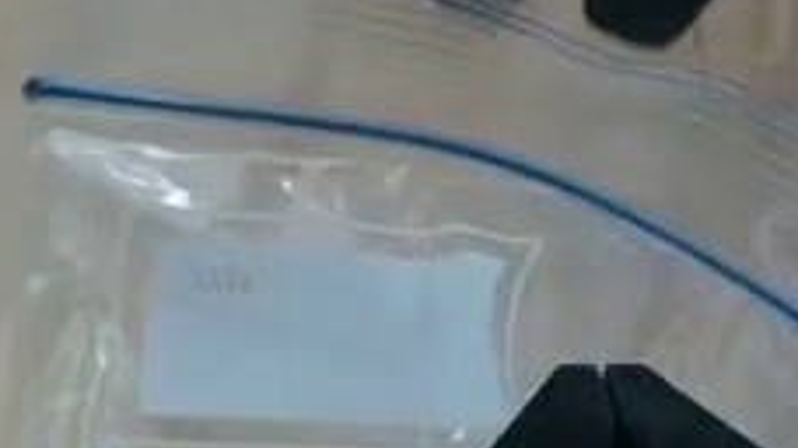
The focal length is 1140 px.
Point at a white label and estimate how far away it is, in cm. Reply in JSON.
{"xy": [316, 334], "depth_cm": 21.5}
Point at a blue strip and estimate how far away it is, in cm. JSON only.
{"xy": [43, 89], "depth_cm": 25.7}
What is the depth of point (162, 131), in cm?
24.6
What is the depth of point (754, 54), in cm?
23.6
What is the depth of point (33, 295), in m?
0.229
